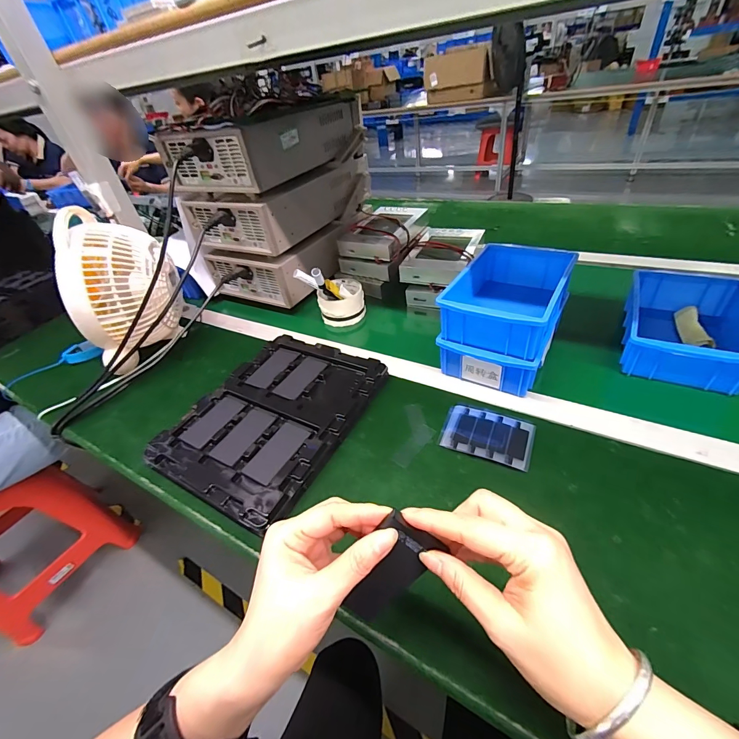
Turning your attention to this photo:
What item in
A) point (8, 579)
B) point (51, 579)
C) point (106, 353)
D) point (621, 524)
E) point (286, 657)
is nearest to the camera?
point (286, 657)

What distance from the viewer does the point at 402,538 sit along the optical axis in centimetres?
23.9

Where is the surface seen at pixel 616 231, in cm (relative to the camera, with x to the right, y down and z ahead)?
(56.8, -31.8, 82.3)

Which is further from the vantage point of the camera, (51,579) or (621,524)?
(51,579)

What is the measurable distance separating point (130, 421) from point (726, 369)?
2.636 feet

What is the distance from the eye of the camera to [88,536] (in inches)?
41.44

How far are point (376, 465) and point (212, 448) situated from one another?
0.211m

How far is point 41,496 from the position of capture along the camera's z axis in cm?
93.2

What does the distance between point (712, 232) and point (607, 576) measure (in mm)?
884

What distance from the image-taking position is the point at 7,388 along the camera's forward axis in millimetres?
634

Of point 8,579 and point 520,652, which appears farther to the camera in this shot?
point 8,579

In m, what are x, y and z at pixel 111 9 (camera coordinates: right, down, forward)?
(-0.376, -0.526, 0.522)

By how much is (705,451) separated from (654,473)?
0.242ft

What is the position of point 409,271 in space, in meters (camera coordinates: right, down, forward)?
(0.076, -0.186, 0.680)

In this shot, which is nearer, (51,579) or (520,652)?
(520,652)

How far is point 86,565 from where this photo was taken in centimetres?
109.1

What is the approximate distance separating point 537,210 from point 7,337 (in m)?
1.347

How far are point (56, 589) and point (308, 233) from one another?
1239 millimetres

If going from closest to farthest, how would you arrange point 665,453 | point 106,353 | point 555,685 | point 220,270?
1. point 555,685
2. point 665,453
3. point 106,353
4. point 220,270

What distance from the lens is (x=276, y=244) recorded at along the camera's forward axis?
638 millimetres

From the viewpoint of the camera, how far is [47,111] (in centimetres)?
58.0

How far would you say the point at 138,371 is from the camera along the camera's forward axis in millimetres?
633

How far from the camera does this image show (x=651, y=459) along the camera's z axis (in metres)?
0.393
